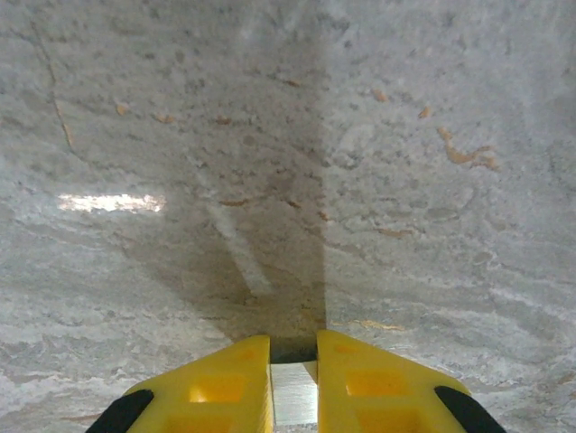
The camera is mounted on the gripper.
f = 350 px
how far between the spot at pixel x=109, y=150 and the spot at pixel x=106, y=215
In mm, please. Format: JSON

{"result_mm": 14}

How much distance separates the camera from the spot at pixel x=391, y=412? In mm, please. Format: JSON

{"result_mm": 58}

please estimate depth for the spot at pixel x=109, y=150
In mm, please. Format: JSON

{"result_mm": 67}

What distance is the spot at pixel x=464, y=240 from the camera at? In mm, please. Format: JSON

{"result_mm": 79}

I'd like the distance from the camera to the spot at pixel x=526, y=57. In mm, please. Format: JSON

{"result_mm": 62}

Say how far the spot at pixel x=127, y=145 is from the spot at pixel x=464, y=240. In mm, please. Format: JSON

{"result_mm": 74}

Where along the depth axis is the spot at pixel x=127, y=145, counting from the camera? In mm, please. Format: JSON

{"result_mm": 67}

